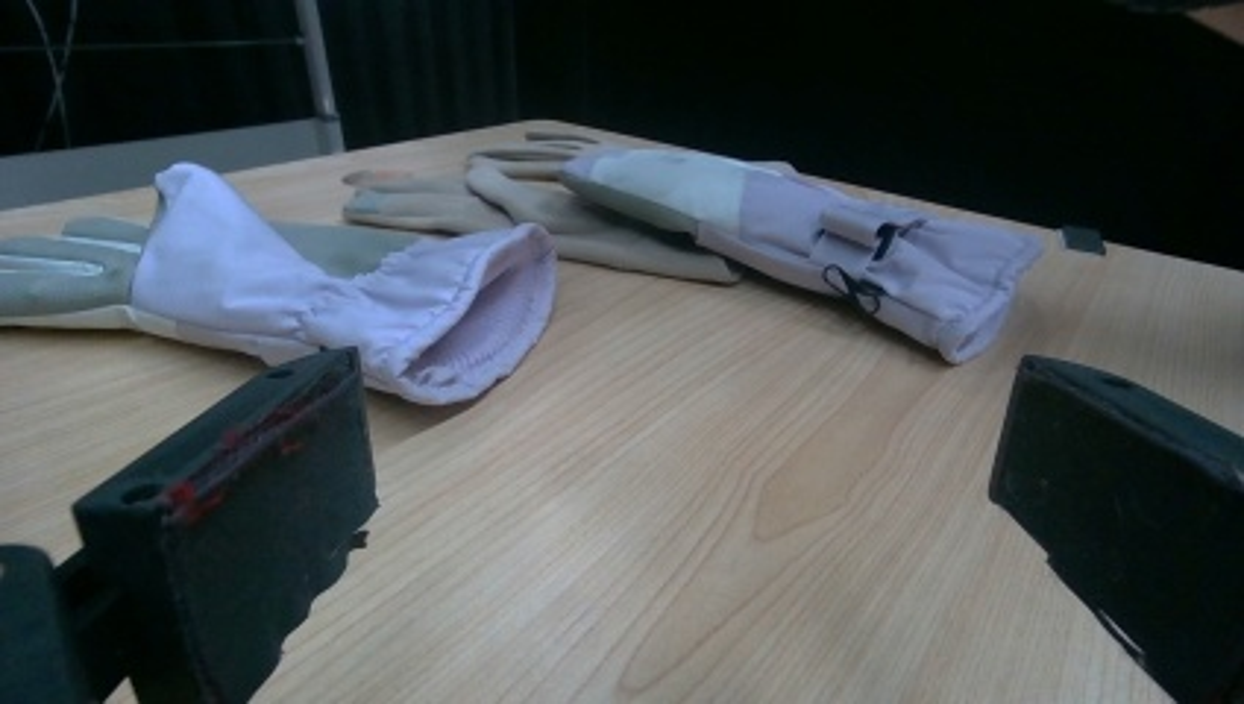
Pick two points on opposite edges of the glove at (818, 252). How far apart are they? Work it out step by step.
Actual size: about 22.4 cm
Edges: (567, 186), (1007, 303)
Apparent size = sqrt((1007 - 567)^2 + (303 - 186)^2) = 455 px
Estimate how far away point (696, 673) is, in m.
0.142
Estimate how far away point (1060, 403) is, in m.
0.077
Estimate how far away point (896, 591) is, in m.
0.163
